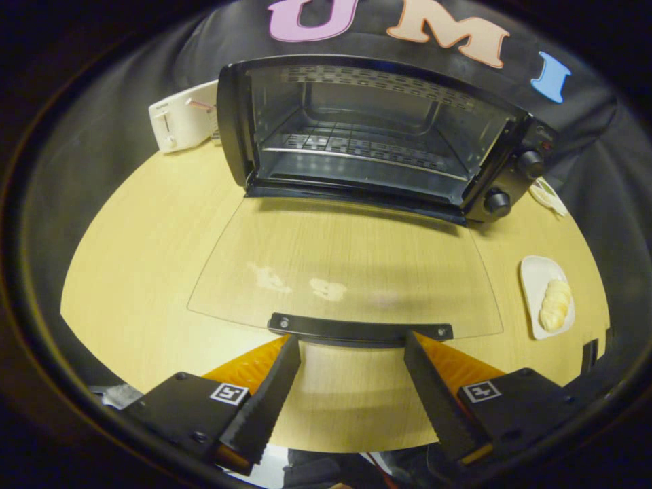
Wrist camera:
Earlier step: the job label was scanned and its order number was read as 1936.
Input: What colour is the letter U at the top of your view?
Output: Pinkish purple
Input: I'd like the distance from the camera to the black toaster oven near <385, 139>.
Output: 33.2 centimetres
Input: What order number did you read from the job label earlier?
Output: 1936
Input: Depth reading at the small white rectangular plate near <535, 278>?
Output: 20.0 centimetres
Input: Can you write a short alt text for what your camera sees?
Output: A robot gripper faces a toaster oven with its glass door lowered on a wooden table.
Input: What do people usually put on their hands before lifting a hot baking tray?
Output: Oven gloves
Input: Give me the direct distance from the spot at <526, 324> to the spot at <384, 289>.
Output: 19.1 centimetres
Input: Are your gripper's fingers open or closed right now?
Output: Open
